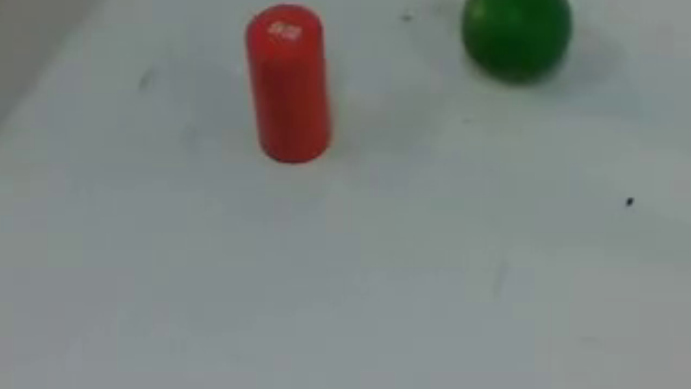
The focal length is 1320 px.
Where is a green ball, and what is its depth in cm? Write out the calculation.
Location: (518, 18)
Opposite edges: (461, 26), (570, 26)
Apparent size = 570 - 461 = 109 px
True size ~ 4.3 cm
Distance from the camera = focal length * true size / apparent size = 1320 * 4.3 / 109 = 52.1 cm
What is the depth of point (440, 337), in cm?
46.2
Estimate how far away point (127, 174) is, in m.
0.52
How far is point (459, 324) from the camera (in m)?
0.47
